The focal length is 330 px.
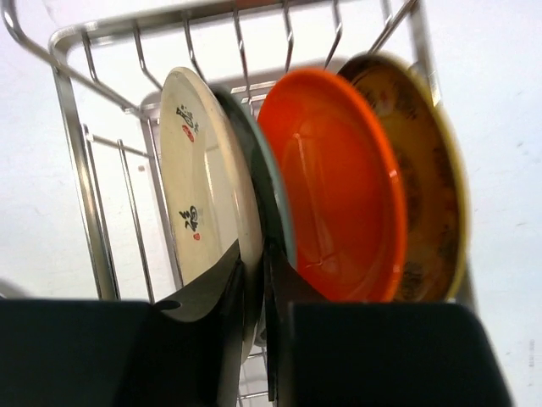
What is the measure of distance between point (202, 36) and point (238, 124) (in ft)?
0.64

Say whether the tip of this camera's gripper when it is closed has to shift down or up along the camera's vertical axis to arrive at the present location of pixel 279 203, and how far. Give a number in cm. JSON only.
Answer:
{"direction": "up", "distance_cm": 1.8}

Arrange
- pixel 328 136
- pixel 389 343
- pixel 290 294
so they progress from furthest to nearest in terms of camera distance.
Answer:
pixel 328 136 > pixel 290 294 > pixel 389 343

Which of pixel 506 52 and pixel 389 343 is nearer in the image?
pixel 389 343

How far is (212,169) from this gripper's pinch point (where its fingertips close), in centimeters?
6.2

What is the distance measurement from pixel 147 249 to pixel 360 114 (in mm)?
230

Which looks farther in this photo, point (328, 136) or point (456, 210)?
point (328, 136)

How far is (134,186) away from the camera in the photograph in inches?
11.69

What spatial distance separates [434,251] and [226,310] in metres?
0.13

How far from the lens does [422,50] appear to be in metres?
0.16

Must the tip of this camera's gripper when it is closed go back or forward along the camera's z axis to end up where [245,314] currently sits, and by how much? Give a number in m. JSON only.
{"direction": "back", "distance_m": 0.031}

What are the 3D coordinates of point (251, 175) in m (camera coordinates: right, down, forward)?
(-0.008, -0.014, 0.141)

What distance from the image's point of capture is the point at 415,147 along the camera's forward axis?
0.544 feet

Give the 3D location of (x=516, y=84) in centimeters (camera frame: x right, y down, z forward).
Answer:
(22.4, -11.4, 30.0)

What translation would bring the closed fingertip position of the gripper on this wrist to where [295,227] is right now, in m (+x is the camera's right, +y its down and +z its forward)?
(0.022, -0.004, 0.065)

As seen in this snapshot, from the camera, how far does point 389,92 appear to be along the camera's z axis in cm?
17.1

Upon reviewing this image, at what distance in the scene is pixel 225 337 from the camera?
67 mm

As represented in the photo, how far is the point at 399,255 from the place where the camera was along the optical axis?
0.14 meters

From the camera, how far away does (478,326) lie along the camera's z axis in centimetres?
3.4

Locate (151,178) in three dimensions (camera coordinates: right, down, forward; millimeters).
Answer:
(-108, -27, 297)

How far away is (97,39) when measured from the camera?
0.16 m

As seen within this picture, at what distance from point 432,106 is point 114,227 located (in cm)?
27.0

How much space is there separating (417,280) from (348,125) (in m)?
0.09

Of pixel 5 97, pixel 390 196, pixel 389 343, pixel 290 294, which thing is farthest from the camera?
pixel 5 97

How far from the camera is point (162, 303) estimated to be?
0.246 ft

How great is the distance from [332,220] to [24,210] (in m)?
0.28

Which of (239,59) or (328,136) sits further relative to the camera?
(239,59)
